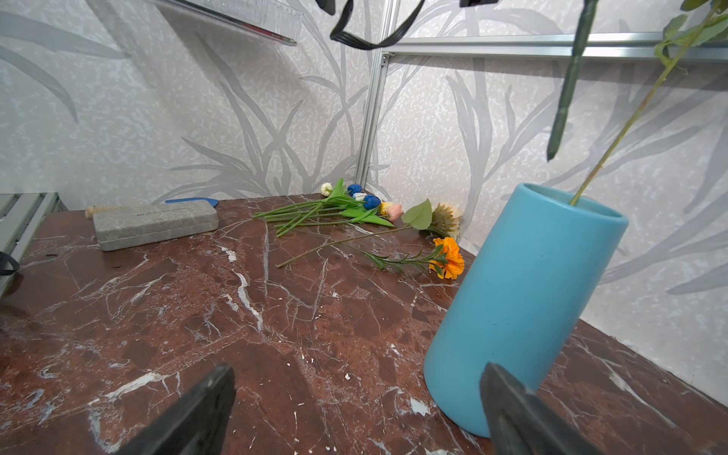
To place a caption next to the tall blue vase outside the gap between the tall blue vase and the gripper, should it sit to the right or left of the tall blue vase?
=> Right.
Stretching a string straight from the camera to each, which of the tall blue vase or the marigold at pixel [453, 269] needs more string?
=> The marigold.
Which way should the camera pan to bring the tall blue vase to the middle of the frame: right or left?
=> Right.
